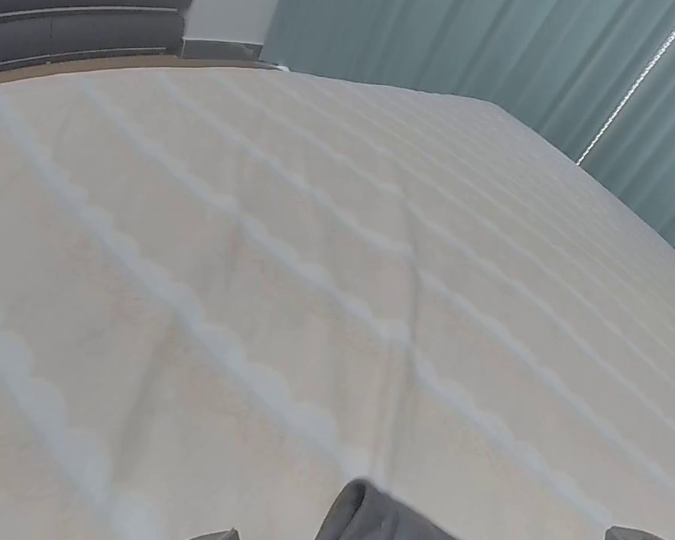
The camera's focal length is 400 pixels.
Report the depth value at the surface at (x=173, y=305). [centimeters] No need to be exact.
Approx. 19 cm

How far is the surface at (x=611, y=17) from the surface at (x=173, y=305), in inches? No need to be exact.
Approx. 64 in

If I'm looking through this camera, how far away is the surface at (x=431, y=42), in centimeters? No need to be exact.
Approx. 155 cm

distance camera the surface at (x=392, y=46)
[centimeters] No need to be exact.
Approx. 166 cm

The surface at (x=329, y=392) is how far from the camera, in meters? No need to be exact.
Approx. 0.18 m

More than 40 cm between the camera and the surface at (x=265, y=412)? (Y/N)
N

